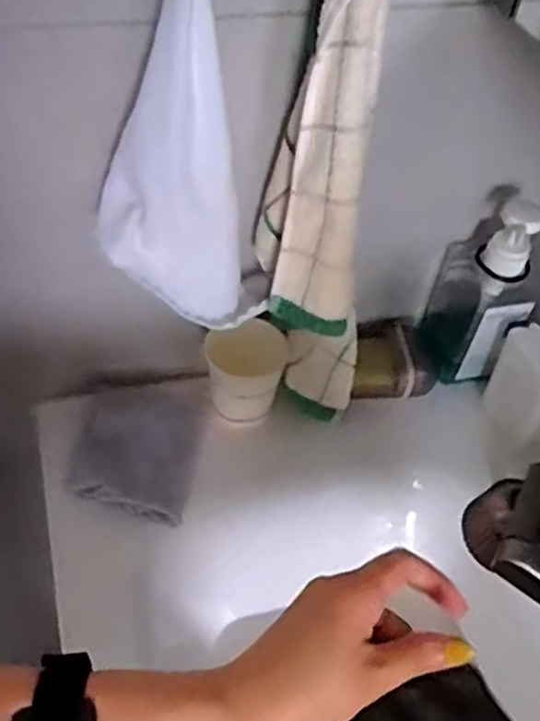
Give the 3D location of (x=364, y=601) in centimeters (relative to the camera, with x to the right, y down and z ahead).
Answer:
(4.7, 12.0, 37.0)

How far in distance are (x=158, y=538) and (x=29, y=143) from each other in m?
0.343

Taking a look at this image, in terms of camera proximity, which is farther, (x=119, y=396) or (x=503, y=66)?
(x=119, y=396)

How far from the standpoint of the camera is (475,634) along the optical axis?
60.5 cm

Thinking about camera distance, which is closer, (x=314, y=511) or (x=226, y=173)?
(x=226, y=173)

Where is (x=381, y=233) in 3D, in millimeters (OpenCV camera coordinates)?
(94, -107, 616)

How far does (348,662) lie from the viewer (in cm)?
35.4

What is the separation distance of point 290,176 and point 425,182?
0.450 ft

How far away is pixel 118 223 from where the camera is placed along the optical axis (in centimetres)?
50.6

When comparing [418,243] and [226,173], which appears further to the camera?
[418,243]

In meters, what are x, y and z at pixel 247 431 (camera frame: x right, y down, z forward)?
(-0.020, 0.062, 0.653)

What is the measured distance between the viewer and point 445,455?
26.46 inches

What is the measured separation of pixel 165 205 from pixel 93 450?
0.229m

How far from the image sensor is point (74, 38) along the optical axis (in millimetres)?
453

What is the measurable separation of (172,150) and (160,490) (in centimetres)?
27.2

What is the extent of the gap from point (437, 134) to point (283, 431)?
11.16 inches

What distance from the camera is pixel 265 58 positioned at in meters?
0.491

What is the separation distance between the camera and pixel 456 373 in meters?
0.712

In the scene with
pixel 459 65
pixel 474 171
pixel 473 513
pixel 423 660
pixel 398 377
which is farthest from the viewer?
pixel 398 377

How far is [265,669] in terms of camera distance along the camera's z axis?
1.157 feet

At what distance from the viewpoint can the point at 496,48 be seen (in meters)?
0.525

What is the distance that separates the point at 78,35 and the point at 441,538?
48.0cm

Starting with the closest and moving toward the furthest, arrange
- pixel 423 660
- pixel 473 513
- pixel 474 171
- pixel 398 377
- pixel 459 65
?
pixel 423 660 → pixel 473 513 → pixel 459 65 → pixel 474 171 → pixel 398 377
